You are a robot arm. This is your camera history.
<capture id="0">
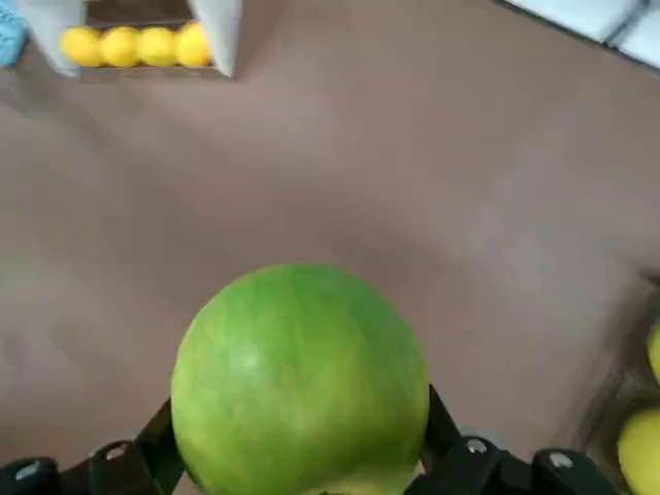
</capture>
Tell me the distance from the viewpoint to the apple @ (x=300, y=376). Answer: 9.9 centimeters
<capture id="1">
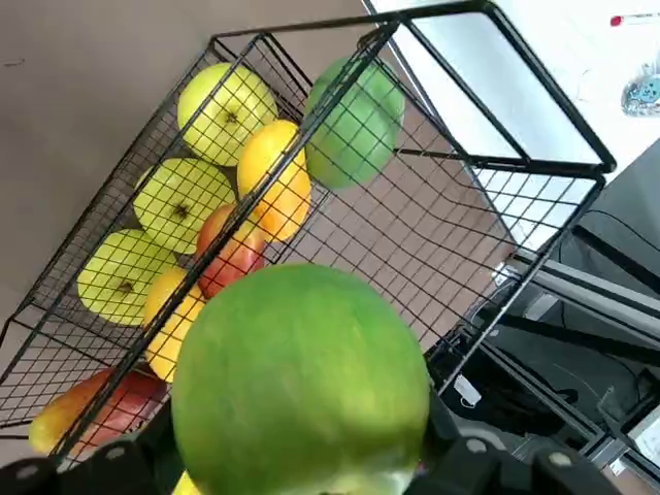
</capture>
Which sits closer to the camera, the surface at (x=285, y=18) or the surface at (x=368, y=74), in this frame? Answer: the surface at (x=368, y=74)
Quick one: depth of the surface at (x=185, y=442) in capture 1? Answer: 10.5 centimeters
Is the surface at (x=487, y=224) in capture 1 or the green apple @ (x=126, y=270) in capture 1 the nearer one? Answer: the green apple @ (x=126, y=270) in capture 1
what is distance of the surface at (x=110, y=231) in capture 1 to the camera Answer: 50.1 centimeters
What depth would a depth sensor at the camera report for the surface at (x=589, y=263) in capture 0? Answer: 47.2 centimeters
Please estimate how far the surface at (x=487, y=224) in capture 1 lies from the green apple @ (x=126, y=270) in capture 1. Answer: 54.3 centimeters
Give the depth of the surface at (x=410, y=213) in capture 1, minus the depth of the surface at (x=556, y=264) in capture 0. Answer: 13.9 centimeters
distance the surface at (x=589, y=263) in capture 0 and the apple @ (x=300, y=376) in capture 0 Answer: 48.9 centimeters
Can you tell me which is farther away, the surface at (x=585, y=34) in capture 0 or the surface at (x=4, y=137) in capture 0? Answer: the surface at (x=4, y=137) in capture 0
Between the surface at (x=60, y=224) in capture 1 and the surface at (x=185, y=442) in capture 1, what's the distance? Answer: 49.2 centimeters
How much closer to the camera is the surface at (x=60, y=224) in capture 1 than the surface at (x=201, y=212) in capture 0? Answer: 16.6 centimeters
